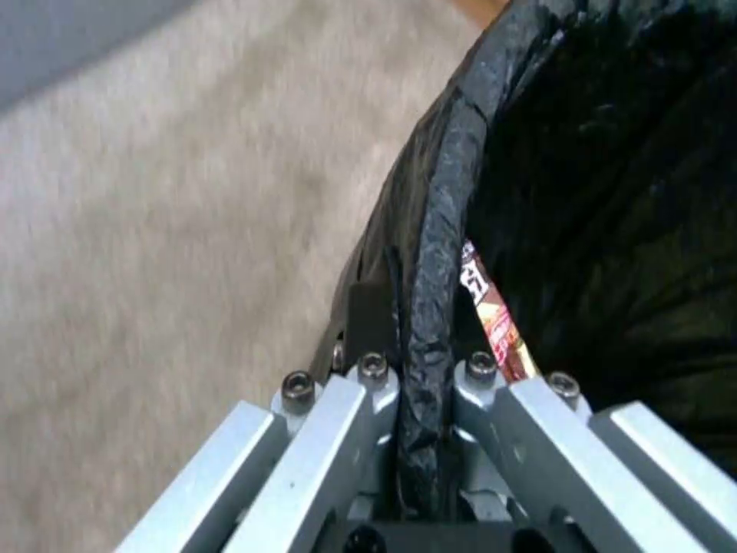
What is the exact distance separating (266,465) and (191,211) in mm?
357

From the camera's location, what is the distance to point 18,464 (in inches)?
10.93

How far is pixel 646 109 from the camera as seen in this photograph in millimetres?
171

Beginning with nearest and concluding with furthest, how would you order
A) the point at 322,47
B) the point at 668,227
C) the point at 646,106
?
1. the point at 646,106
2. the point at 668,227
3. the point at 322,47

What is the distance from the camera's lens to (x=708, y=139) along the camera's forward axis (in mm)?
170

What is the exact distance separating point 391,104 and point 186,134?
0.273 metres

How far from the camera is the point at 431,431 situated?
91 mm

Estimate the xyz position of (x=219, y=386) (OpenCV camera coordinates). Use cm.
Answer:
(-13.7, 7.6, 34.1)

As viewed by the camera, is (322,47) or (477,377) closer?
(477,377)

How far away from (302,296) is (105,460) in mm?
197

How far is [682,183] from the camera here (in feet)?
0.604

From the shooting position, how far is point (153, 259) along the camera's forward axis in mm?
357

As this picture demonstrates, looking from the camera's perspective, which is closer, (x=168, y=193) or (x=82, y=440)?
(x=82, y=440)

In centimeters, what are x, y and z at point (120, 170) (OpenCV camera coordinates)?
(-25.0, -8.0, 37.4)

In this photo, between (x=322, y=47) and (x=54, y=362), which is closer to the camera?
(x=54, y=362)

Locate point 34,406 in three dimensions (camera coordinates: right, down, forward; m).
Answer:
(-0.264, 0.077, 0.292)

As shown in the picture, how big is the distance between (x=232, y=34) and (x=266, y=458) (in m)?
0.501

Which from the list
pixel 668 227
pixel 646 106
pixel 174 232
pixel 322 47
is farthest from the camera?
pixel 322 47

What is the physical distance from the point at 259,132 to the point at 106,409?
0.267 m

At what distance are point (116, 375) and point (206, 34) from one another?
32.5 centimetres

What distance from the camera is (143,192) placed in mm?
374

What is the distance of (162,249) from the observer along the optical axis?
363 millimetres

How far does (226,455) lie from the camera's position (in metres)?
0.072
